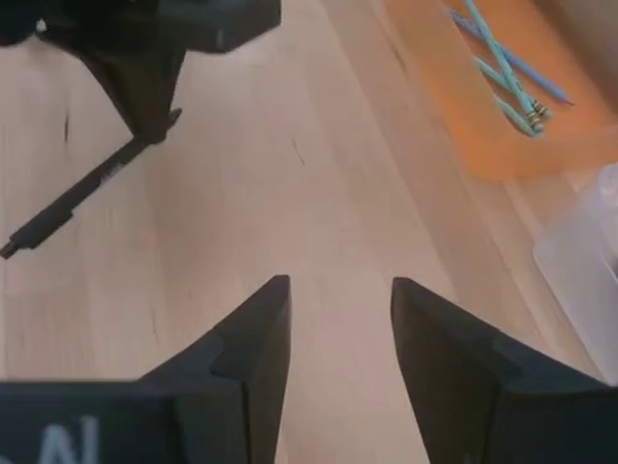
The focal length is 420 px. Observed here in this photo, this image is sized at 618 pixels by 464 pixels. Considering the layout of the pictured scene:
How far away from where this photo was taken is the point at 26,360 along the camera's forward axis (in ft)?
0.79

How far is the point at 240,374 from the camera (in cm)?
6.0

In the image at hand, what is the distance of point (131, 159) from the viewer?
0.31m

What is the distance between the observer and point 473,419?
73 mm

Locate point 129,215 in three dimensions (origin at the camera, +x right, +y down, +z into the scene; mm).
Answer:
(-126, -11, 291)

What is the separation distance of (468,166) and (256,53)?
0.21 metres

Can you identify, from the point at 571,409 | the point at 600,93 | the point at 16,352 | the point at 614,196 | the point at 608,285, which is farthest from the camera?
the point at 600,93

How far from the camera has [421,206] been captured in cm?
32.9

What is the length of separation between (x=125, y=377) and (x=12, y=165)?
17.8 centimetres

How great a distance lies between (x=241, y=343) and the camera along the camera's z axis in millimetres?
69

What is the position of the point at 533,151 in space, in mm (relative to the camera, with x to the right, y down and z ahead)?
(165, -59, 307)

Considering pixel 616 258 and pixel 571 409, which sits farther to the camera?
pixel 616 258

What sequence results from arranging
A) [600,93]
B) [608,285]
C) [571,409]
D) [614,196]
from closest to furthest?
[571,409]
[608,285]
[614,196]
[600,93]

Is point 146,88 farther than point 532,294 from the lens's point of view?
No

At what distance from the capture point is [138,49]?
21.9 cm

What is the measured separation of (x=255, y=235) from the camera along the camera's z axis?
0.979ft

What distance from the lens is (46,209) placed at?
284 mm

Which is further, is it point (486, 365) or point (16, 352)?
point (16, 352)

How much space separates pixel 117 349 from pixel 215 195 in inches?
4.86

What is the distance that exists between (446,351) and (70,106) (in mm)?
348

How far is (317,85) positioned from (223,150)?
4.28 inches

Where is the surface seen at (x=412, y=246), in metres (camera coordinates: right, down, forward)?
(0.077, 0.011, 0.312)

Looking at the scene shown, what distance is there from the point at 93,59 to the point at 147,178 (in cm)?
9.6
